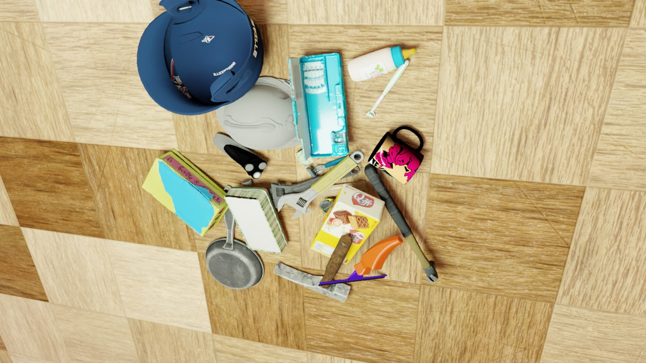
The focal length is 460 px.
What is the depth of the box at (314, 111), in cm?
100.4
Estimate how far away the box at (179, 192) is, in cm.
124.9
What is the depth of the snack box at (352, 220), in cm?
114.1
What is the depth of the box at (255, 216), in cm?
122.7
